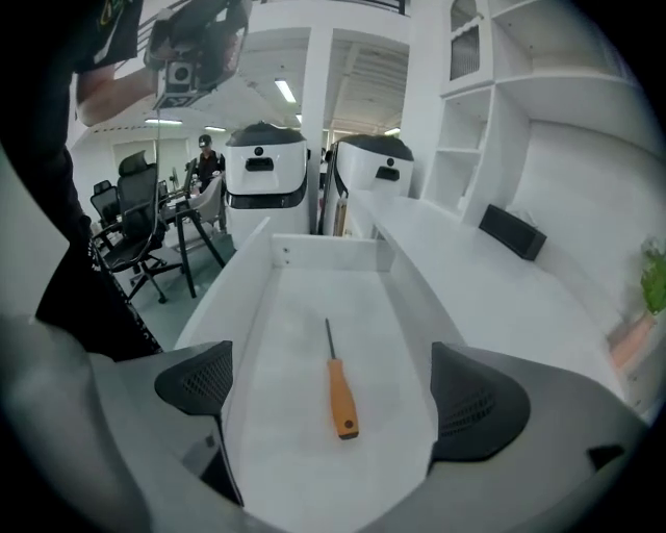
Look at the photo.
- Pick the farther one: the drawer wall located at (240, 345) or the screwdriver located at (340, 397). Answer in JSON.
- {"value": "drawer wall"}
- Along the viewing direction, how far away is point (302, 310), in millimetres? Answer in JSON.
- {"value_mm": 259}
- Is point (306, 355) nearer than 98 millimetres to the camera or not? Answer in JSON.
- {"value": false}
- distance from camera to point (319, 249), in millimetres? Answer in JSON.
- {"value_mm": 326}
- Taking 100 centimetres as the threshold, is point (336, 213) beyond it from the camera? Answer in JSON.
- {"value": false}
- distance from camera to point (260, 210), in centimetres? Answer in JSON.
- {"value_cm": 93}
